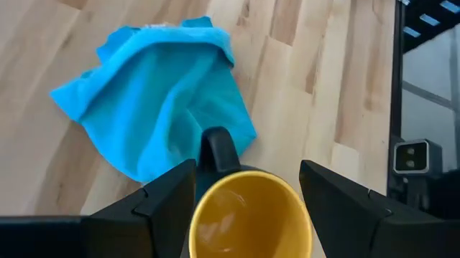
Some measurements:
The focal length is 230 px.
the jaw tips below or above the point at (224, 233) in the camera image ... above
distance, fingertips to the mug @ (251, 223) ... 14.7 cm
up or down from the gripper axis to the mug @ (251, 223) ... down
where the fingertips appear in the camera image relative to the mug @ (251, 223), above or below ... above
